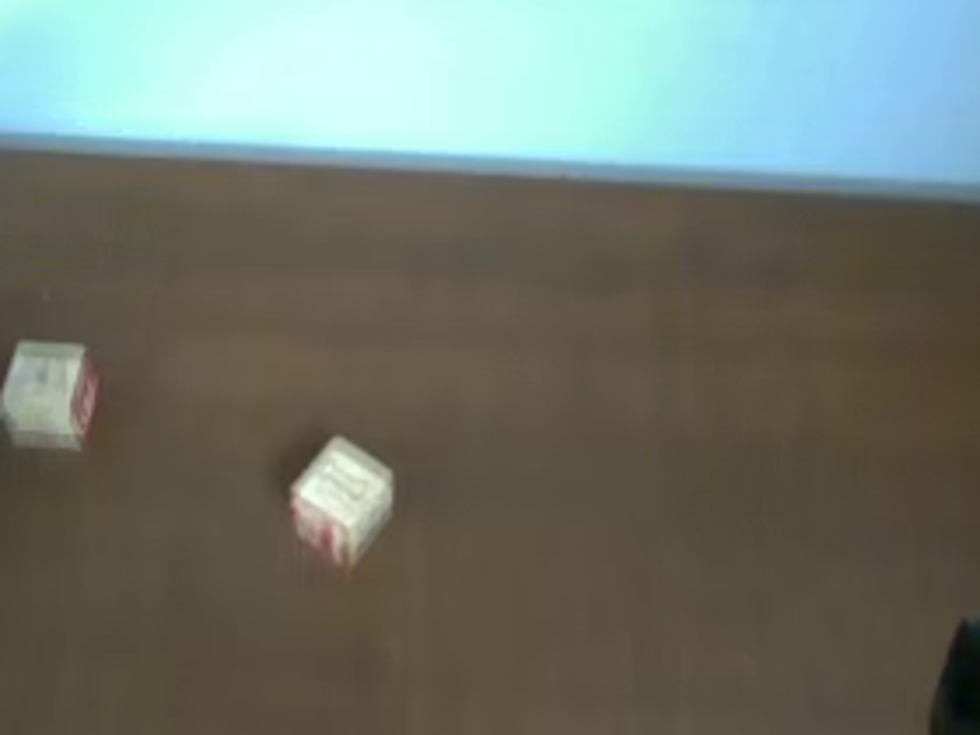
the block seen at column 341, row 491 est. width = 4 centimetres
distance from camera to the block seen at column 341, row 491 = 46 centimetres
